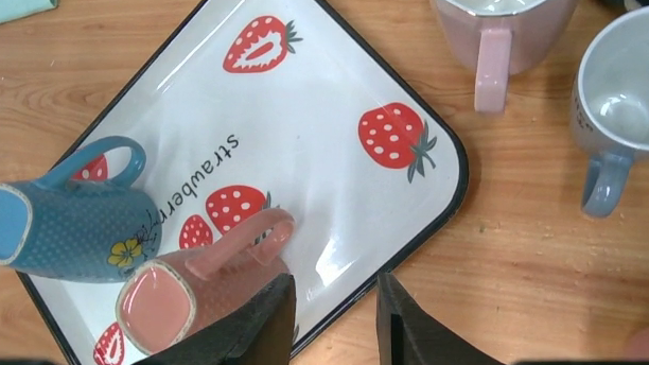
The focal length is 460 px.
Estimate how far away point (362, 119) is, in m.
0.336
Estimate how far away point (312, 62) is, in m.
0.351
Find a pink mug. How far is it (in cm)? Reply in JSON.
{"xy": [196, 283], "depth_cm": 25.4}
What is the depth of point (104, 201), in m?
0.337
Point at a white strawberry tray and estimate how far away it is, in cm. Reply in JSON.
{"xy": [274, 119], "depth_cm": 35.8}
